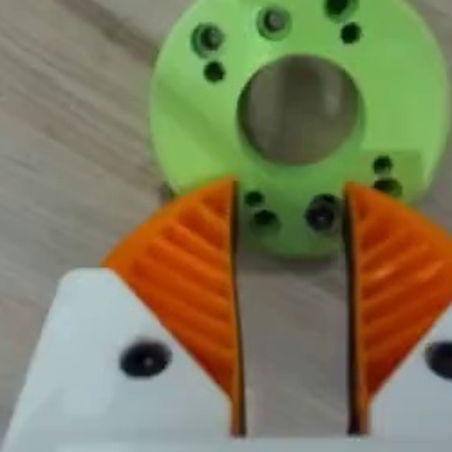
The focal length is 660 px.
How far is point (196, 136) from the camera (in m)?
0.19
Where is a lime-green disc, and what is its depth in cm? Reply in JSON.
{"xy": [342, 20], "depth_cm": 18.7}
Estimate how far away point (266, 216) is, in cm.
20.1
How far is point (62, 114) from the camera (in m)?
0.21
